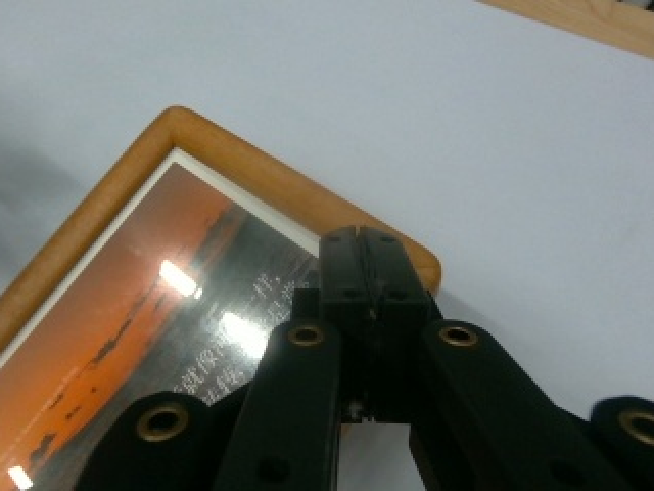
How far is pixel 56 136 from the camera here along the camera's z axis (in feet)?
0.801

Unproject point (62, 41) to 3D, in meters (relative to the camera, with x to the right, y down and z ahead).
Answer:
(-0.180, -0.138, 0.293)

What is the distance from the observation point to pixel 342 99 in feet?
0.833

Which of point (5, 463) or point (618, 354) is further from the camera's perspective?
point (618, 354)

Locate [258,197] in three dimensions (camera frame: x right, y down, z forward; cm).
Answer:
(-2.3, -1.6, 14.7)

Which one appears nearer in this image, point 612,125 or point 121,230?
point 121,230

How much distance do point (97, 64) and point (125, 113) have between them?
0.186 feet

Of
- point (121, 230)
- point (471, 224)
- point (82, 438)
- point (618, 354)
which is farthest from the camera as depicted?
point (471, 224)

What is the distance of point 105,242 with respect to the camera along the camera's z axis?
151 millimetres

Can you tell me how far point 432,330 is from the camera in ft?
0.250

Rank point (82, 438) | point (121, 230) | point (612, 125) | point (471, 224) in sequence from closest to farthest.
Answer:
1. point (82, 438)
2. point (121, 230)
3. point (471, 224)
4. point (612, 125)

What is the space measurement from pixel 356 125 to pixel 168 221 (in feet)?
0.424

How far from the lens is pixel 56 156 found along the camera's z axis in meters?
0.236

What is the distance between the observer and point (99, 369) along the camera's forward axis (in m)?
0.135

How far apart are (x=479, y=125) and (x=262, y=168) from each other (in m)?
0.143

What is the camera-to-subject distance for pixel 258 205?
0.479 feet

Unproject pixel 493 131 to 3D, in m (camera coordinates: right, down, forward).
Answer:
(0.088, -0.060, 0.237)

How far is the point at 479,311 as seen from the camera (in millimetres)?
183

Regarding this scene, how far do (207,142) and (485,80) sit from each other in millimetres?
180

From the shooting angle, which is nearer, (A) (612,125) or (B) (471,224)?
(B) (471,224)

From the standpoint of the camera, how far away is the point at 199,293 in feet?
0.454

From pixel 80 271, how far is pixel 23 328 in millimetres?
26

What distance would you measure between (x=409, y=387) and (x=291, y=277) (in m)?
0.064
